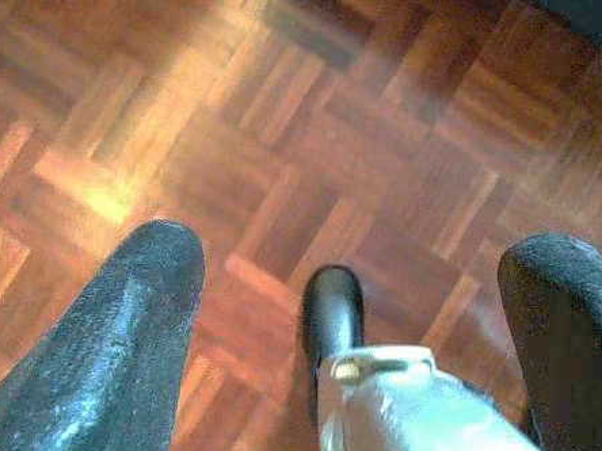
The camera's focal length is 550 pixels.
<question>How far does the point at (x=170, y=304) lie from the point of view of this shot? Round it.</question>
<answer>About 8 centimeters</answer>
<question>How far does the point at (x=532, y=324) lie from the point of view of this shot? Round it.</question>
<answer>About 9 centimeters</answer>
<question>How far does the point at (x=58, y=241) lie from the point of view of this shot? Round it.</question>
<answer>About 66 centimeters</answer>
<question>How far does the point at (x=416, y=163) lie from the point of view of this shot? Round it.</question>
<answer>About 68 centimeters</answer>
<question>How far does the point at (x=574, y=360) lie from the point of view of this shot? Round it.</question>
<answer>About 7 centimeters</answer>
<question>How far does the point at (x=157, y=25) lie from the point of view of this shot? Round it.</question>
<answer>About 67 centimeters</answer>
